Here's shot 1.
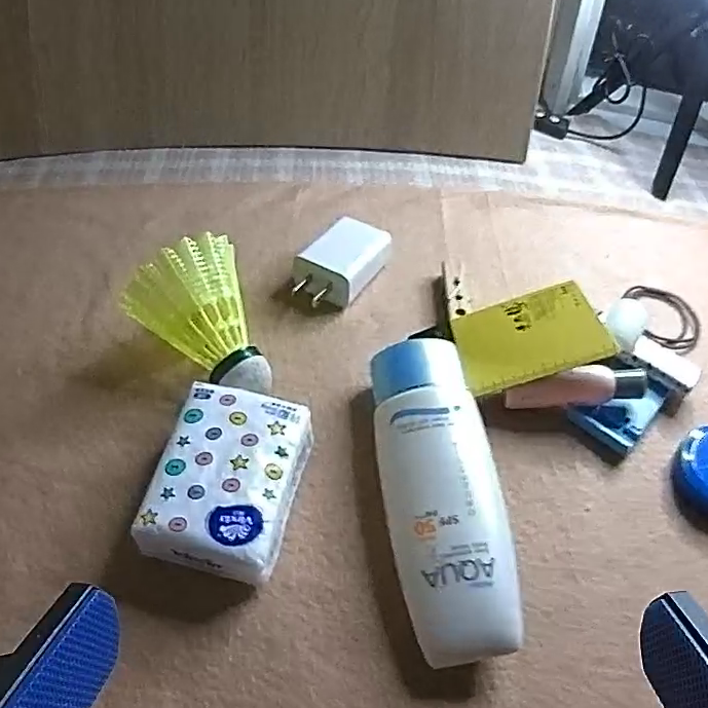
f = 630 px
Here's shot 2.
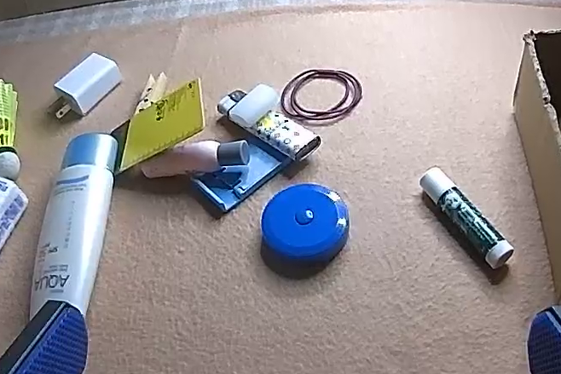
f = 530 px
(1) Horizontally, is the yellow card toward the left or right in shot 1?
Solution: Right
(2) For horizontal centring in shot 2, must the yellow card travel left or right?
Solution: Right
